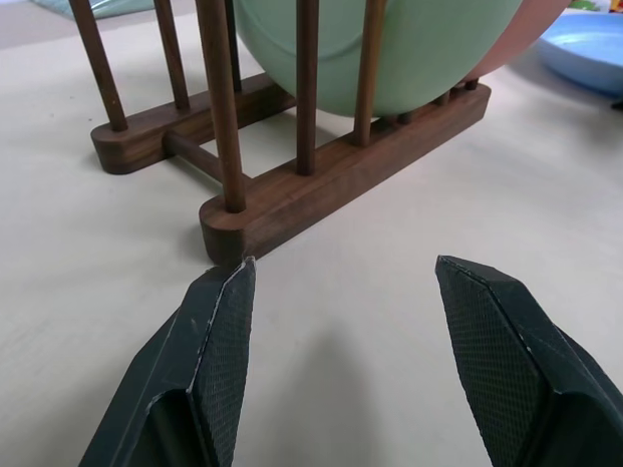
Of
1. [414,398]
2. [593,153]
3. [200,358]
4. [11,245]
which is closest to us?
[200,358]

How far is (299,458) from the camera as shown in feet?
0.327

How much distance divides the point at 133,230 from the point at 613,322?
0.186 m

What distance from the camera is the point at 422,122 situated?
0.219 meters

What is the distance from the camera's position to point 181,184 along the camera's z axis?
19.8 centimetres

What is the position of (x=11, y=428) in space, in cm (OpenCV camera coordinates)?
(-8.0, 5.2, 10.4)

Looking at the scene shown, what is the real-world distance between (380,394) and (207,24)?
0.116m

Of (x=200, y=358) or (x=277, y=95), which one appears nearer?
(x=200, y=358)

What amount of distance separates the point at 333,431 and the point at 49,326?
0.098 m

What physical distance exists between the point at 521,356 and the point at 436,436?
0.172ft

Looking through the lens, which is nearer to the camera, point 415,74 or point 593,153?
point 415,74

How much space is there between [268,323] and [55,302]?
0.075m

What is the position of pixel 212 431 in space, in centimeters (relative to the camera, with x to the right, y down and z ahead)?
(-1.6, 3.3, 6.4)

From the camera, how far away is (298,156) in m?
0.167

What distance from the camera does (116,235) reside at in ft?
0.545

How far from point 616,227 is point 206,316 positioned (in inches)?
7.50

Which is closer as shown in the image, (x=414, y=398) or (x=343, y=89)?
(x=414, y=398)

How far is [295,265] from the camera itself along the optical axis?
6.14 inches

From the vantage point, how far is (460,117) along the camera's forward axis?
0.243 meters

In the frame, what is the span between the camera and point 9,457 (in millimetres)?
98

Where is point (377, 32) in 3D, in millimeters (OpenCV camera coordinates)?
(26, -80, 158)

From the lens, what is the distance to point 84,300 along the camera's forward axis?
0.138 meters

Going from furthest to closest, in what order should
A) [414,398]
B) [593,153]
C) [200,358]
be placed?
[593,153]
[414,398]
[200,358]
